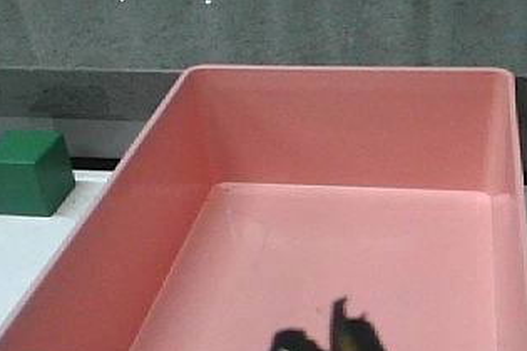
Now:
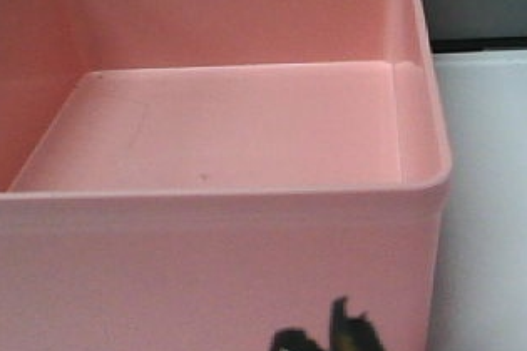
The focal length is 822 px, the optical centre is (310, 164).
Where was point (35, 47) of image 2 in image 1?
[178, 175]
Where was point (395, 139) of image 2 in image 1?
[491, 283]
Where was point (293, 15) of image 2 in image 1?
[402, 149]
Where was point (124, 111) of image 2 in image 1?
[248, 230]
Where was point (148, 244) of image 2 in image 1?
out of view
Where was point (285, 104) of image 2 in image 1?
[391, 234]
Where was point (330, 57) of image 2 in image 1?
[433, 186]
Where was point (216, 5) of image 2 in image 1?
[334, 137]
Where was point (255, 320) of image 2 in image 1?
out of view
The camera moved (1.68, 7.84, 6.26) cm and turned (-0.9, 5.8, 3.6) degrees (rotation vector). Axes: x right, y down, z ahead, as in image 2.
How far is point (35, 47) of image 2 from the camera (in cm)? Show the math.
Match in image 1: (178, 175)
Lens distortion: small
Corrected for the turn = (178, 175) rotated by (0.9, -5.8, -3.6) degrees = (92, 173)
Disparity in y = 173 − 47 = 126 px
Pixels from centre = 173 − 164 = 9 px
Depth = (focal length × move down − pixels from centre × move ahead) ÷ disparity = (822 × 7.84 − 9 × 6.26) ÷ 126 = (6444.48 − 56.34) ÷ 126 = 6388.14 ÷ 126 = 50.7 cm
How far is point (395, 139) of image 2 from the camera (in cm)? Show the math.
Match in image 1: (491, 283)
Lens distortion: small
Corrected for the turn = (491, 283) rotated by (0.9, -5.8, -3.6) degrees = (412, 259)
Disparity in y = 259 − 139 = 120 px
Pixels from centre = 259 − 164 = 95 px
Depth = (focal length × move down − pixels from centre × move ahead) ÷ disparity = (822 × 7.84 − 95 × 6.26) ÷ 120 = (6444.48 − 594.7) ÷ 120 = 5849.78 ÷ 120 = 48.7 cm
